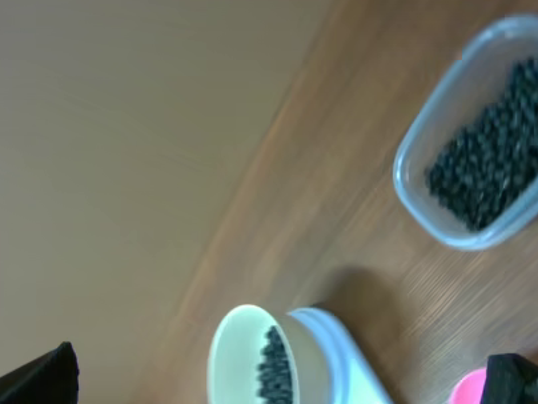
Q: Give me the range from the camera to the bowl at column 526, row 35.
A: 29.7 centimeters.
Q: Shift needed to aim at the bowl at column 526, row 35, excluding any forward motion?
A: Right 16.5 centimeters; up 6.0 centimeters.
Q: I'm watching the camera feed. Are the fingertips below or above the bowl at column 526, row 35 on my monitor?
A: Below.
